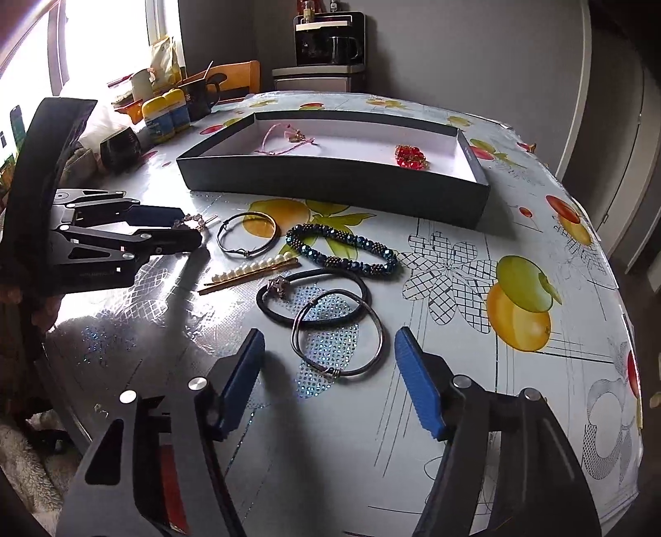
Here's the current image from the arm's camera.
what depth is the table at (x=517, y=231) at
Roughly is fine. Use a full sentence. The table at (x=517, y=231) appears at a camera distance of 18 cm.
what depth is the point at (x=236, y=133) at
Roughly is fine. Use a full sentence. The point at (x=236, y=133) appears at a camera distance of 30 cm.
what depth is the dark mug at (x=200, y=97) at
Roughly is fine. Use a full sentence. The dark mug at (x=200, y=97) appears at a camera distance of 50 cm.
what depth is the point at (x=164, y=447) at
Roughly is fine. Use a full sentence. The point at (x=164, y=447) appears at a camera distance of 8 cm.
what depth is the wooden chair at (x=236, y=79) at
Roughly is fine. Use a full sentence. The wooden chair at (x=236, y=79) appears at a camera distance of 67 cm.
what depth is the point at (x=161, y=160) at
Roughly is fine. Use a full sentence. The point at (x=161, y=160) appears at a camera distance of 34 cm.
